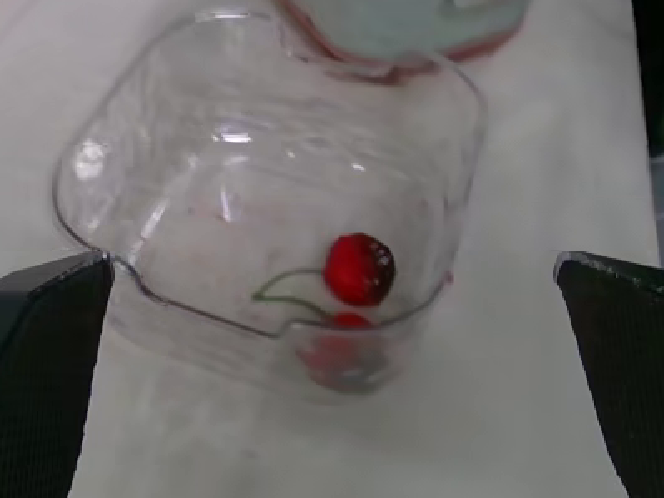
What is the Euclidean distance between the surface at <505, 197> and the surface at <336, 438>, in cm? 15.9 centimeters.
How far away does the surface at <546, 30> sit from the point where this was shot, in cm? 43.7 centimeters.
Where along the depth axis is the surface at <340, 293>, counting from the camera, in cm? 28.7 centimeters.
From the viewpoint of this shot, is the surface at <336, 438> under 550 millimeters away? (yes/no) Yes.
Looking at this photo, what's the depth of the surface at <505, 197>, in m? 0.346 meters.
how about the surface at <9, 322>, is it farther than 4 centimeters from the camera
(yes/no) Yes.
